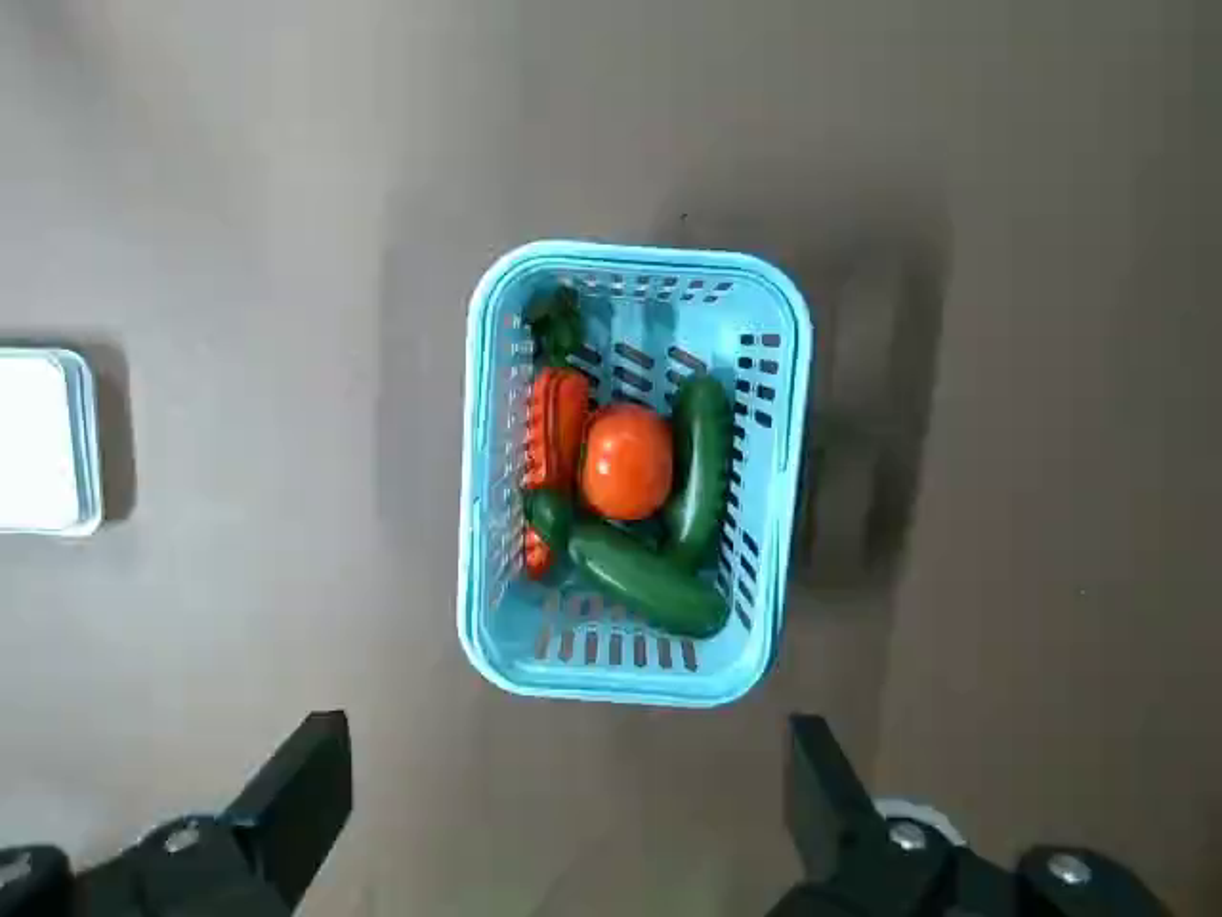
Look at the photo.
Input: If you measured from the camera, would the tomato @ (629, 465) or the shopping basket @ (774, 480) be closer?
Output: The shopping basket.
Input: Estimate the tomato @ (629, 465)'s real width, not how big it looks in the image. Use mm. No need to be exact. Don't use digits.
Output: Sixty-four millimetres.
